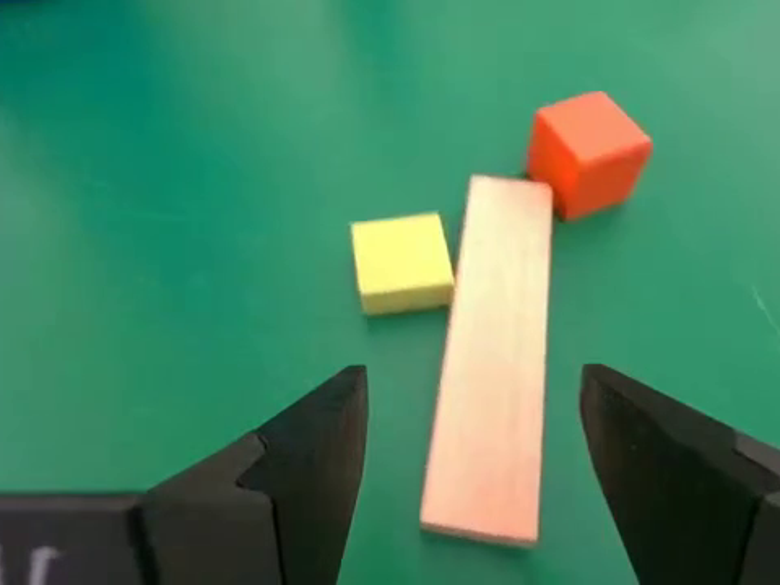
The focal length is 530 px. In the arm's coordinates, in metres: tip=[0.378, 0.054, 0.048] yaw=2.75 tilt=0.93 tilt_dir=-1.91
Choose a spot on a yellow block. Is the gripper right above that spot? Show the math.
Yellow block: at (402, 259)
Spot straight below the gripper: (469, 443)
Error right in the picture ≈ -0.019 m
Error up in the picture ≈ 0.057 m
Picture right, in the arm's axes = (cos(yaw), sin(yaw)) = (cos(2.75), sin(2.75)) = (-0.924, 0.382)
Picture up, in the arm's axes = (-sin(yaw), cos(yaw)) = (-0.382, -0.924)
Move = error right × picture right + error up × picture up = -0.019 × (-0.924, 0.382) + 0.057 × (-0.382, -0.924) = (-0.004, -0.060) m
New position = tip + move = (0.378, 0.054) + (-0.004, -0.060) = (0.374, -0.006) m
Length of the move = √((-0.004)² + (-0.060)²) = 0.060 m
Lined up (within 0.02 m)? 0.060 ≥ 0.02, so no
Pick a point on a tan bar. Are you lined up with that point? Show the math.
Tan bar: at (493, 358)
Spot straight below the gripper: (469, 443)
Error right in the picture ≈ 0.008 m
Error up in the picture ≈ 0.025 m
Picture right, in the arm's axes = (cos(yaw), sin(yaw)) = (cos(2.75), sin(2.75)) = (-0.924, 0.382)
Picture up, in the arm's axes = (-sin(yaw), cos(yaw)) = (-0.382, -0.924)
Move = error right × picture right + error up × picture up = 0.008 × (-0.924, 0.382) + 0.025 × (-0.382, -0.924) = (-0.017, -0.020) m
New position = tip + move = (0.378, 0.054) + (-0.017, -0.020) = (0.361, 0.034) m
Length of the move = √((-0.017)² + (-0.020)²) = 0.026 m
Lined up (within 0.02 m)? 0.026 ≥ 0.02, so no
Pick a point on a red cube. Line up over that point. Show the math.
Red cube: at (587, 153)
Spot straight below the gripper: (469, 443)
Error right in the picture ≈ 0.042 m
Error up in the picture ≈ 0.089 m
Picture right, in the arm's axes = (cos(yaw), sin(yaw)) = (cos(2.75), sin(2.75)) = (-0.924, 0.382)
Picture up, in the arm's axes = (-sin(yaw), cos(yaw)) = (-0.382, -0.924)
Move = error right × picture right + error up × picture up = 0.042 × (-0.924, 0.382) + 0.089 × (-0.382, -0.924) = (-0.073, -0.066) m
New position = tip + move = (0.378, 0.054) + (-0.073, -0.066) = (0.305, -0.012) m
Length of the move = √((-0.073)² + (-0.066)²) = 0.098 m
Lined up before the move (within 0.02 m)? 0.098 ≥ 0.02, so no
